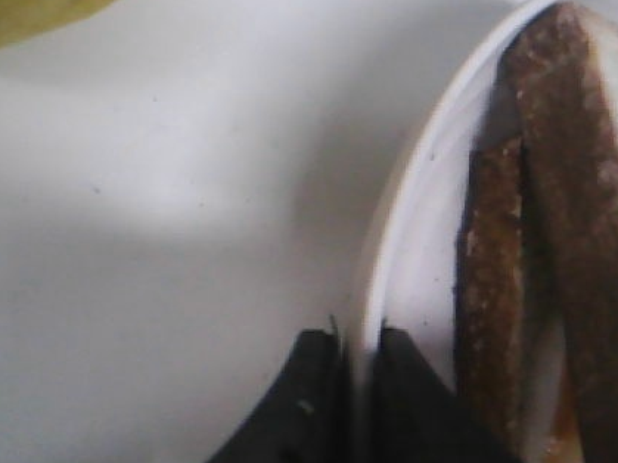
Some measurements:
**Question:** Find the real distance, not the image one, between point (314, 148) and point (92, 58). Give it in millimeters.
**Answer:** 60 mm

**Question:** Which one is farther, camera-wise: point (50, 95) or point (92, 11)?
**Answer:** Point (50, 95)

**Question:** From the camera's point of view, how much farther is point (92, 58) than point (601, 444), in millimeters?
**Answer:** 21 mm

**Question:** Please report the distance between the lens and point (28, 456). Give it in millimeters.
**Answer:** 136 mm

